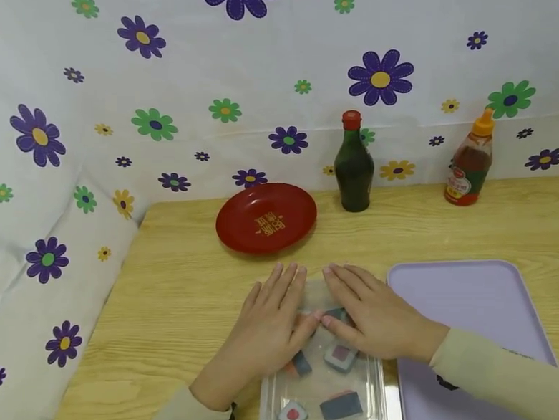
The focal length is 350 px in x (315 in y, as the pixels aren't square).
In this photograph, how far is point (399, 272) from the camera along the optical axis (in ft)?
1.828

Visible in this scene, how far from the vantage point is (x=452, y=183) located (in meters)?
0.626

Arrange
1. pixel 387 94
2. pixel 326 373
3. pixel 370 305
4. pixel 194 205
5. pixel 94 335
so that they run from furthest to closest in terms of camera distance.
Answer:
pixel 194 205 > pixel 94 335 > pixel 387 94 > pixel 326 373 > pixel 370 305

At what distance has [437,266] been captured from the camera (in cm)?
54.4

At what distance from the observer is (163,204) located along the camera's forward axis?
0.829 meters

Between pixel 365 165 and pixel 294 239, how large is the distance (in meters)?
0.209

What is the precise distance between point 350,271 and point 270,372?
0.185 meters

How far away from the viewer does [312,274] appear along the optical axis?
61.7 cm

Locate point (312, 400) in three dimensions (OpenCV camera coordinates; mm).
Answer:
(44, 286, 464)

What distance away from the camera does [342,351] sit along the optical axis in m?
0.486

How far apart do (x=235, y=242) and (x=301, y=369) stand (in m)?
0.304

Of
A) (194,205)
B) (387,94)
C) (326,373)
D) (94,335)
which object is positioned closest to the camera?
(326,373)

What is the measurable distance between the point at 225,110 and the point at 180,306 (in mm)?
380

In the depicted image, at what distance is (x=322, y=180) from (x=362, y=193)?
10.1 cm

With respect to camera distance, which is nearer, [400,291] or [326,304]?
[400,291]

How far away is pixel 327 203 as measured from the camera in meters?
0.726

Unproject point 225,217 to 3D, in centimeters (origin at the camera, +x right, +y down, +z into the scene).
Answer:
(-10.8, 1.8, 73.8)

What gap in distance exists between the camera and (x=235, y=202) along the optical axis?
75.1 centimetres

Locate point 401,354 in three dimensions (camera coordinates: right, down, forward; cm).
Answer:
(14.5, 19.2, 39.9)

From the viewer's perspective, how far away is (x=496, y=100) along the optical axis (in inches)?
20.36

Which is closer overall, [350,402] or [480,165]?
[350,402]

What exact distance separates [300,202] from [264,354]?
371mm

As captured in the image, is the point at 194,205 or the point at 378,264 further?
the point at 194,205
